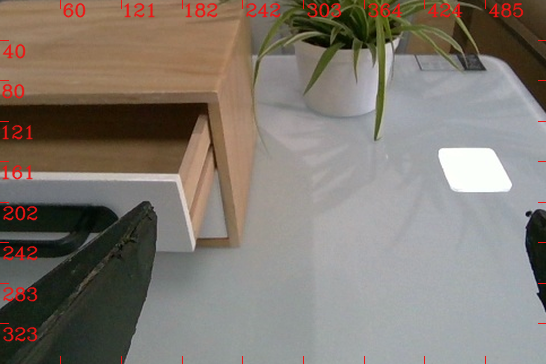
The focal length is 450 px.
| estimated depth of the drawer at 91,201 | 13.2 in |
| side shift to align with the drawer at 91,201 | Left: 6.6 in |
